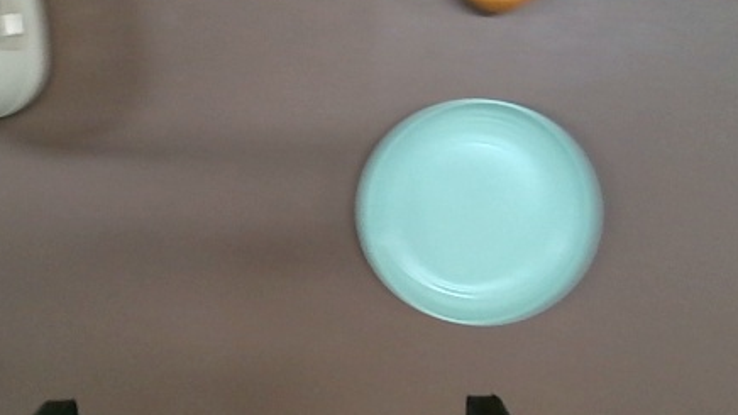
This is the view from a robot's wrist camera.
<question>How much is the width of the mint-green plate at x=479, y=202? (Unit: inches)</question>
<answer>8.4 in.</answer>
<question>For this image, determine the depth of the mint-green plate at x=479, y=202. (Unit: inches)</question>
<answer>22.8 in.</answer>
